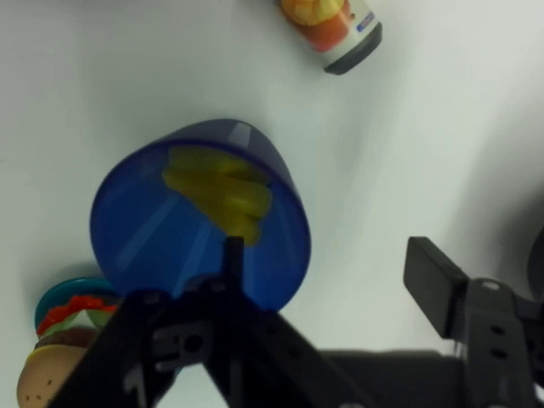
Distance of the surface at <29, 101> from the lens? 7.8 inches.
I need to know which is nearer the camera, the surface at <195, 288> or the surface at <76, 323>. The surface at <195, 288>.
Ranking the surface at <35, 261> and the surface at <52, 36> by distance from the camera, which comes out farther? The surface at <35, 261>.
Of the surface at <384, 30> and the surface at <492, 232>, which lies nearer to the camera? The surface at <384, 30>.
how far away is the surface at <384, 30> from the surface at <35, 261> 8.9 inches.
